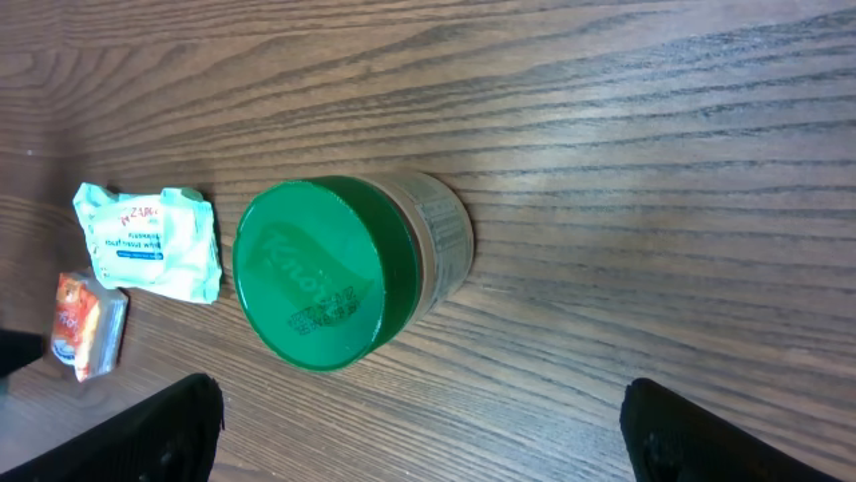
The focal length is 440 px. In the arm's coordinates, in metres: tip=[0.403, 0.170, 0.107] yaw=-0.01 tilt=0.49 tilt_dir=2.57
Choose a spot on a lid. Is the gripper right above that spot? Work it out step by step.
Lid: pixel (328, 283)
Spot straight below the gripper: (528, 278)
Gap right in the picture: about -0.047 m
Gap up in the picture: about 0.013 m
Picture right, in the arm's axes = (cos(yaw), sin(yaw)) = (cos(-0.01), sin(-0.01)) = (1.000, -0.010)
Picture up, in the arm's axes = (-sin(yaw), cos(yaw)) = (0.010, 1.000)
Move = gap right * picture right + gap up * picture up = -0.047 * (1.000, -0.010) + 0.013 * (0.010, 1.000) = (-0.047, 0.013) m
Goal = tip + move = (0.403, 0.170) + (-0.047, 0.013) = (0.356, 0.183) m
Distance to move = sqrt((-0.047)^2 + 0.013^2) = 0.049 m
Lined up (within 0.02 m)? 0.049 >= 0.02, so no
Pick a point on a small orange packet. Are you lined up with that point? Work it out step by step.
Small orange packet: pixel (90, 305)
Spot straight below the gripper: (528, 278)
Gap right in the picture: about -0.316 m
Gap up in the picture: about -0.053 m
Picture right, in the arm's axes = (cos(yaw), sin(yaw)) = (cos(-0.01), sin(-0.01)) = (1.000, -0.010)
Picture up, in the arm's axes = (-sin(yaw), cos(yaw)) = (0.010, 1.000)
Move = gap right * picture right + gap up * picture up = -0.316 * (1.000, -0.010) + (-0.053) * (0.010, 1.000) = (-0.317, -0.050) m
Goal = tip + move = (0.403, 0.170) + (-0.317, -0.050) = (0.086, 0.120) m
Distance to move = sqrt((-0.317)^2 + (-0.050)^2) = 0.321 m
Lined up (within 0.02 m)? 0.321 >= 0.02, so no
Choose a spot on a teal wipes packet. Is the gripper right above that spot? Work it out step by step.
Teal wipes packet: pixel (147, 229)
Spot straight below the gripper: (528, 278)
Gap right in the picture: about -0.235 m
Gap up in the picture: about 0.010 m
Picture right, in the arm's axes = (cos(yaw), sin(yaw)) = (cos(-0.01), sin(-0.01)) = (1.000, -0.010)
Picture up, in the arm's axes = (-sin(yaw), cos(yaw)) = (0.010, 1.000)
Move = gap right * picture right + gap up * picture up = -0.235 * (1.000, -0.010) + 0.010 * (0.010, 1.000) = (-0.235, 0.012) m
Goal = tip + move = (0.403, 0.170) + (-0.235, 0.012) = (0.168, 0.182) m
Distance to move = sqrt((-0.235)^2 + 0.012^2) = 0.235 m
Lined up (within 0.02 m)? 0.235 >= 0.02, so no
